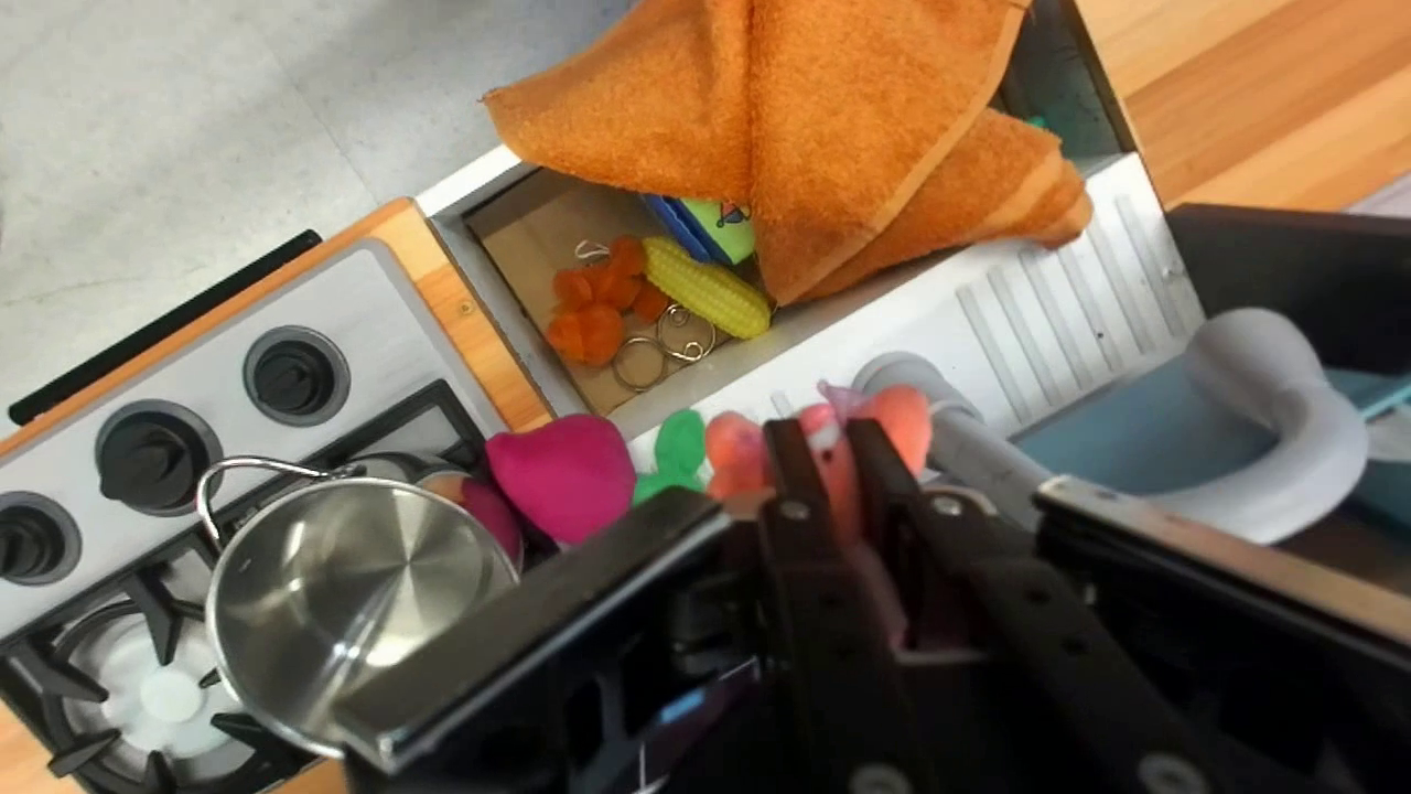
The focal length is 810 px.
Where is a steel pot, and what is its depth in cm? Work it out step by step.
Location: (359, 564)
Opposite edges: (218, 667), (403, 483)
Apparent size = √((403 - 218)² + (667 - 483)²) = 261 px
Real size ≈ 10.7 cm
Distance = focal length · real size / apparent size = 810 · 10.7 / 261 = 33.2 cm
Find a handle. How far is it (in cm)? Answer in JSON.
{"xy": [247, 461], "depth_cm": 36.4}
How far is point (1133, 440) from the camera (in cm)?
35.9
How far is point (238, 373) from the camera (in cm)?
36.4
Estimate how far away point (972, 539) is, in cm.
11.7
